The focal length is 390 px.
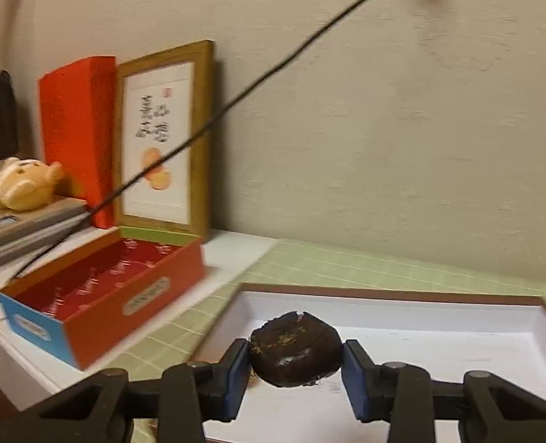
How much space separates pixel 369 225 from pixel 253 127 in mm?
252

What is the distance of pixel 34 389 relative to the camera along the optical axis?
362 mm

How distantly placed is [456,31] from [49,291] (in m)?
0.655

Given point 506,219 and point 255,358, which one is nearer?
point 255,358

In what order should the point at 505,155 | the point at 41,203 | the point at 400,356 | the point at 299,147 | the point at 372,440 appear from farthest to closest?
the point at 41,203, the point at 299,147, the point at 505,155, the point at 400,356, the point at 372,440

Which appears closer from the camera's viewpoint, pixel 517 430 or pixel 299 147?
pixel 517 430

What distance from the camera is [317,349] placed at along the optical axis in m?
0.142

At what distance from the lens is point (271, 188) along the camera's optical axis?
0.661 meters

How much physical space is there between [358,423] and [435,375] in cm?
9.2

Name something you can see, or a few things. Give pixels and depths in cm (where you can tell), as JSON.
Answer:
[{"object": "shallow brown-rimmed box", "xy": [464, 346], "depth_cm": 34.2}, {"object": "black cable", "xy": [307, 44]}, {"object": "red open gift box", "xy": [109, 299], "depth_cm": 37.4}, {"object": "green checked tablecloth", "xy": [412, 268], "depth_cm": 50.6}, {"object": "plush toy", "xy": [21, 184], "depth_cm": 69.0}]

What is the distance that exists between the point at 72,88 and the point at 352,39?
57.5 centimetres

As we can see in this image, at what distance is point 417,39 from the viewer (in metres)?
0.470

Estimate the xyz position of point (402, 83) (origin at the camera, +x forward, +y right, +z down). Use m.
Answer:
(0.501, 0.177, -0.197)

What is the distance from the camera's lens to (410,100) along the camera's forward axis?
503mm

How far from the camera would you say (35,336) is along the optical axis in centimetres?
36.6

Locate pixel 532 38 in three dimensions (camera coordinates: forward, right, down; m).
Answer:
(0.385, 0.331, -0.252)

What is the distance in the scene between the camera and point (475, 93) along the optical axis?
1.483ft

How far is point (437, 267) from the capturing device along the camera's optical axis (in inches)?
19.75
